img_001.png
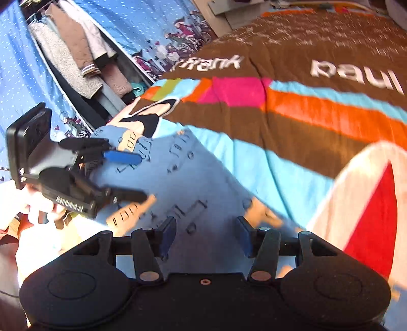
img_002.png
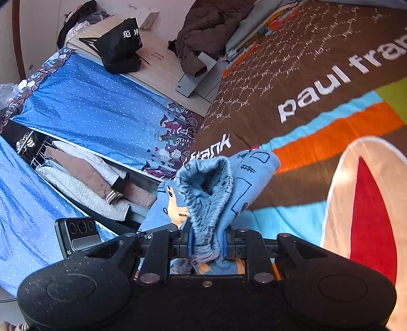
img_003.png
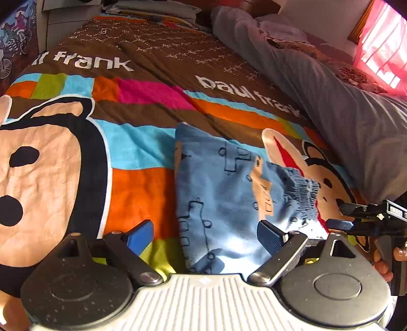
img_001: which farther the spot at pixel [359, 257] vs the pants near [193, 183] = the pants near [193, 183]
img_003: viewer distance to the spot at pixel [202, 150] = 23.2 centimetres
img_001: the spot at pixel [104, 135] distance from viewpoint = 33.6 centimetres
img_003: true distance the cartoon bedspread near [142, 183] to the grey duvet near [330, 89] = 62.9 centimetres
